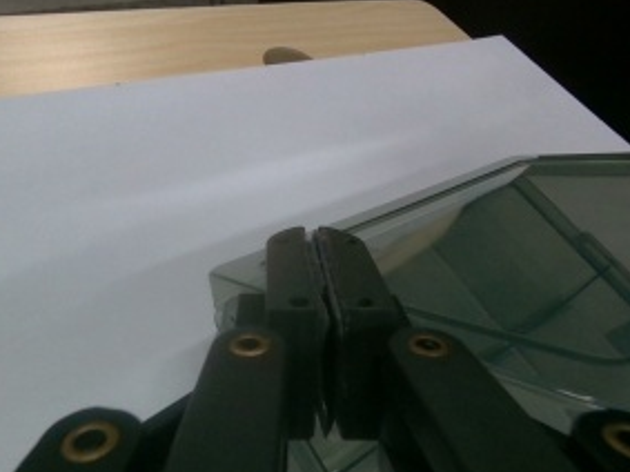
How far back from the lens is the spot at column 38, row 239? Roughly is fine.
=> ~0.19 m
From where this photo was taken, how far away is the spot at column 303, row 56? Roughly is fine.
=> ~0.39 m
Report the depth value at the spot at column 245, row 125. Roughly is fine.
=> ~0.28 m
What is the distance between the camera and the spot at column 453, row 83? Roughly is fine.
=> ~0.40 m
